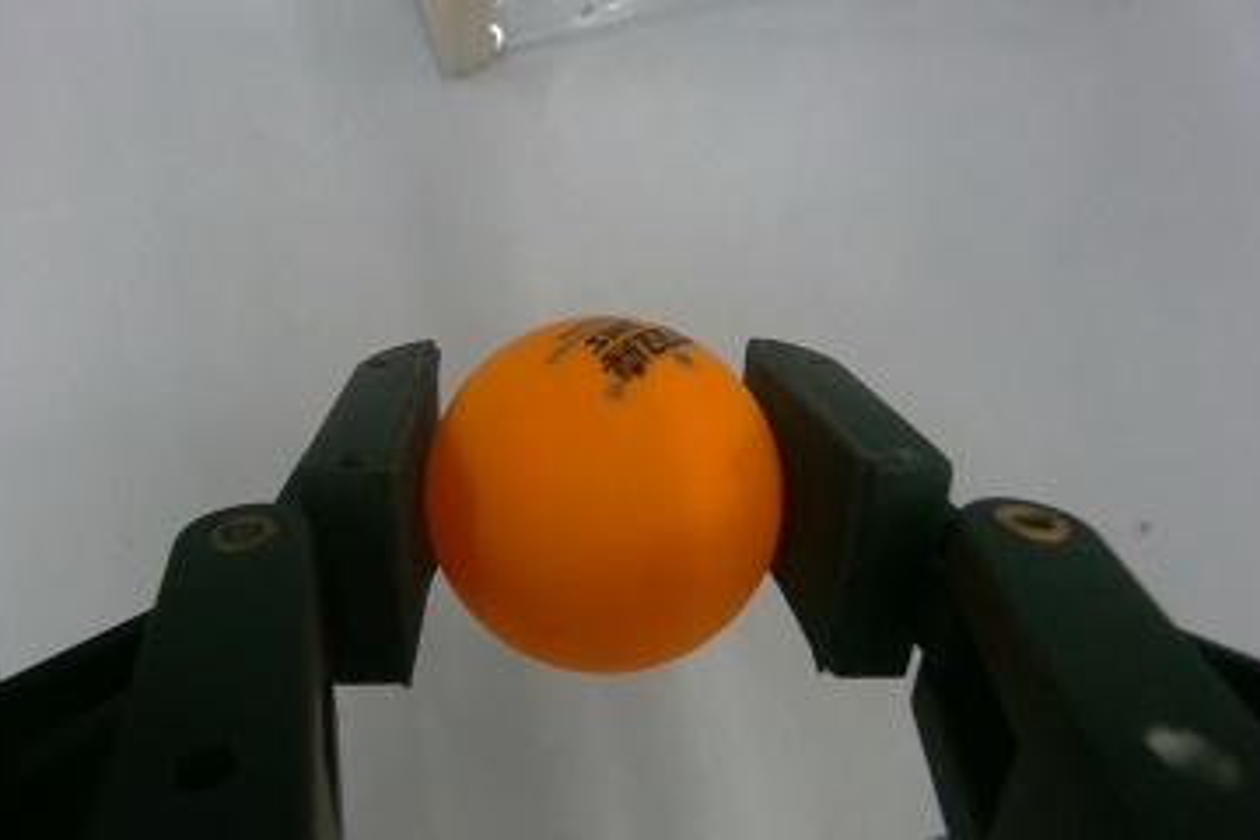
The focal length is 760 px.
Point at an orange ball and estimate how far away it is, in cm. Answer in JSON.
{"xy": [603, 495], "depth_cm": 8.0}
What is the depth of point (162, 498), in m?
0.17
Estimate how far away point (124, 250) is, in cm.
17.7
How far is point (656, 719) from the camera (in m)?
0.16
